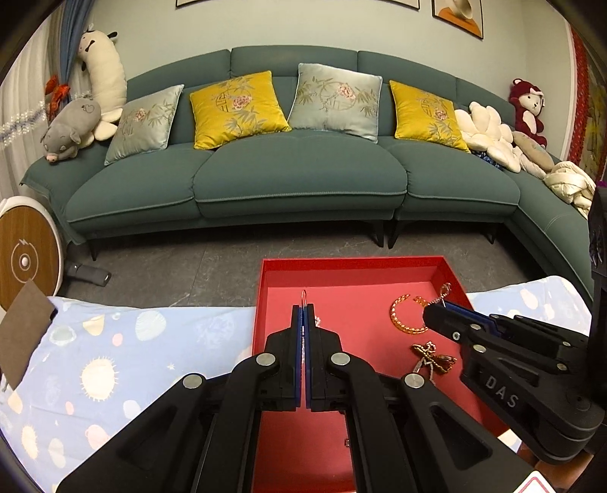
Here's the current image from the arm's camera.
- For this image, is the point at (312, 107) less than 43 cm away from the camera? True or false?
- False.
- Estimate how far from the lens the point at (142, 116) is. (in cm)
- Depth: 78.0 cm.
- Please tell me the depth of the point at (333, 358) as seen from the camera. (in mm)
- Estimated at 78 mm.
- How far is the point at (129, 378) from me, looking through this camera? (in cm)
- Estimated at 18.5 cm.
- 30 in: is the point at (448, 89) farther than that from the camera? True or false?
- True.
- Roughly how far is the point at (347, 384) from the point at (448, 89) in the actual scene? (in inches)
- About 66.4 in, straight-line.
